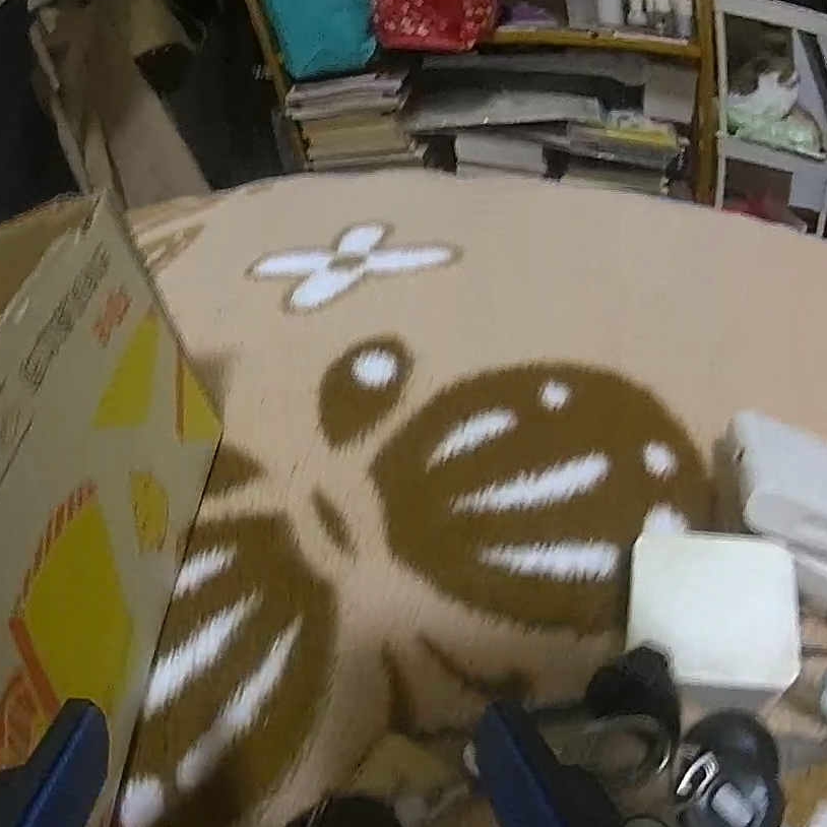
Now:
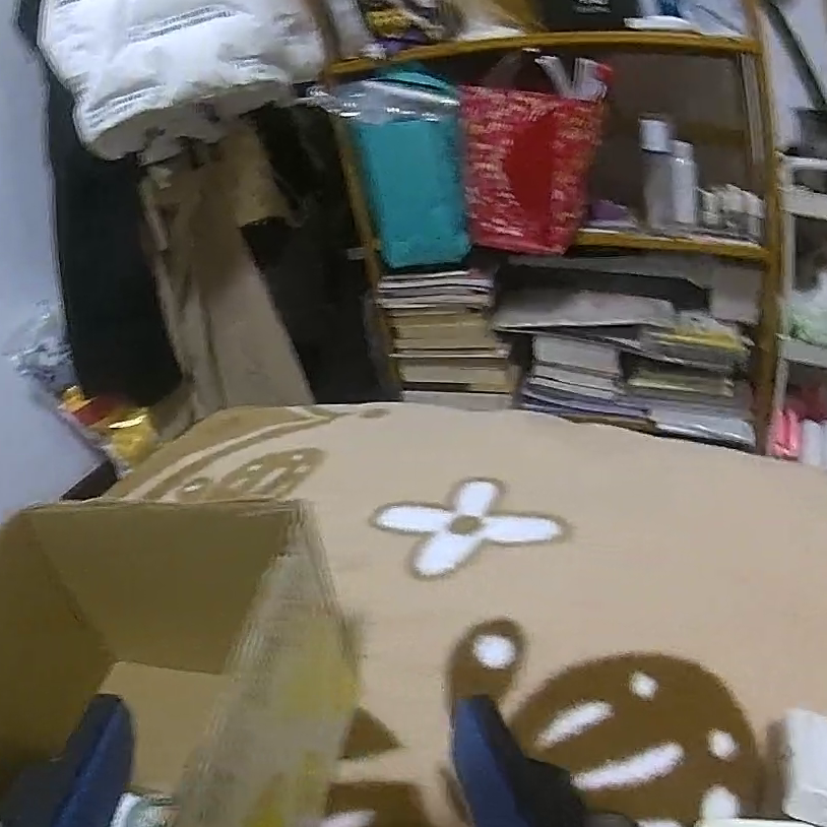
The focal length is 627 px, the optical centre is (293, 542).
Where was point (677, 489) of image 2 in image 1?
[589, 221]
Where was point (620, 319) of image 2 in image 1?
[543, 116]
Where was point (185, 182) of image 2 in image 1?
[74, 21]
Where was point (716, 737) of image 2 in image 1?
[652, 450]
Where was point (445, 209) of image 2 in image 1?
[347, 15]
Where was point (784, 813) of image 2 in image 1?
[745, 522]
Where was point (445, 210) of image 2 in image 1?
[347, 16]
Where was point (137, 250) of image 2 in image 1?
[30, 93]
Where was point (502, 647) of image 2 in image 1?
[384, 364]
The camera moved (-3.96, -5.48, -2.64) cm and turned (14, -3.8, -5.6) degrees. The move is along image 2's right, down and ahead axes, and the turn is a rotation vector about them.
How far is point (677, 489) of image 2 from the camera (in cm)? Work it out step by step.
Match in image 1: (589, 221)
Lens distortion: too large to triangulate
Estimated depth: about 33.6 cm
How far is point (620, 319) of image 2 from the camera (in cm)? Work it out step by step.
Match in image 1: (543, 116)
Lens distortion: too large to triangulate
Estimated depth: about 86.4 cm
